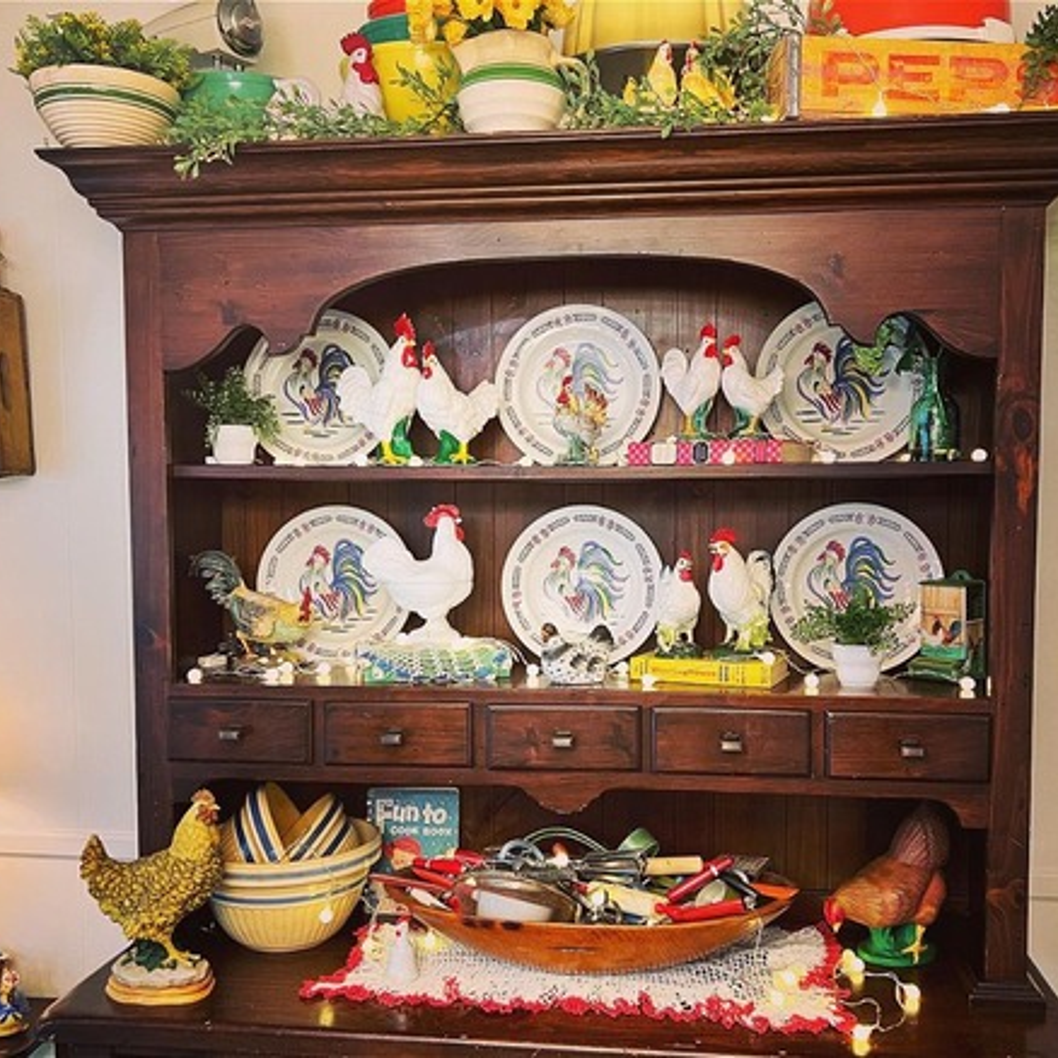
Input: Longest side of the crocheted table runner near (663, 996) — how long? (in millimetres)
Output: 754 millimetres
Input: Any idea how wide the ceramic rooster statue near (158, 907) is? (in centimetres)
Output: 16 centimetres
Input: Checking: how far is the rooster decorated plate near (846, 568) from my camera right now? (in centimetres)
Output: 216 centimetres
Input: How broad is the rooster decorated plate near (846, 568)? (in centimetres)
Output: 27 centimetres
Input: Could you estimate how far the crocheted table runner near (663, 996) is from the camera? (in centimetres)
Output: 191 centimetres
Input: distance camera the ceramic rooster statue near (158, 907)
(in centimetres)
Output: 193 centimetres
